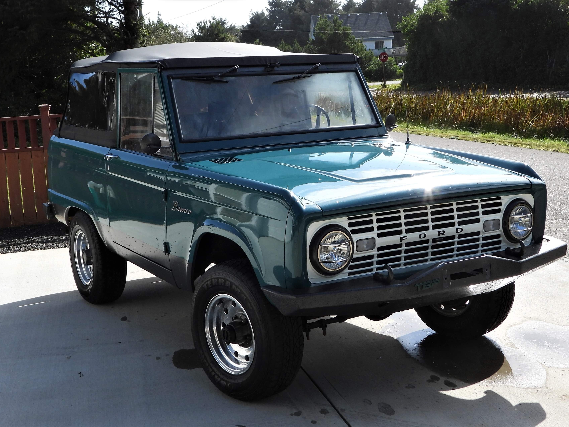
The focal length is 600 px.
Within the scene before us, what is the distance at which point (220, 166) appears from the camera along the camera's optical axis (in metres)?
3.63

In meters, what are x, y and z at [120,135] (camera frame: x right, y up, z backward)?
(-1.24, 0.59, -4.50)

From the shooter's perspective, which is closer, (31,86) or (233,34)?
(31,86)

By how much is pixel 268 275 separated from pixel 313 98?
1865 mm

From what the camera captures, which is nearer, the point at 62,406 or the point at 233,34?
the point at 62,406

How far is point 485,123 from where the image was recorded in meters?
17.0

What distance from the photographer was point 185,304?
517cm

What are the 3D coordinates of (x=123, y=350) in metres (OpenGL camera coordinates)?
(-1.15, -0.97, -4.25)

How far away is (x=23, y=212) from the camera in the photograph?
8.20 metres

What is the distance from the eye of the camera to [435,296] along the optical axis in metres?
3.14

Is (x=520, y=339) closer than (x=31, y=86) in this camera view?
Yes

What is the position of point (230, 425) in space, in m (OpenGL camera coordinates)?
(-0.29, -1.14, -3.21)

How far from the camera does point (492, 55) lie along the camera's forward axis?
3894 cm

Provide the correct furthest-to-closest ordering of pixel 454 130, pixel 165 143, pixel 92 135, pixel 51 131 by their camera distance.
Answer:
pixel 454 130 > pixel 51 131 > pixel 92 135 > pixel 165 143

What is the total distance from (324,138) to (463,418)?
2.13 meters

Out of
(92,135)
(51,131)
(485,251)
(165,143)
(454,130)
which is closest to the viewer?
(485,251)

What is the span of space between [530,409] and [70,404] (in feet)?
8.60

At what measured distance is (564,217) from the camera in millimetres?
7675

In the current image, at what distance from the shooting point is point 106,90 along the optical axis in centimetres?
473

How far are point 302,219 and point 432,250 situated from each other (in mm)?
815

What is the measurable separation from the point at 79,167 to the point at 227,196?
2.16 m

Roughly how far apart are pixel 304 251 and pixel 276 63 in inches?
76.6

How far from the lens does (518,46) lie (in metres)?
37.6
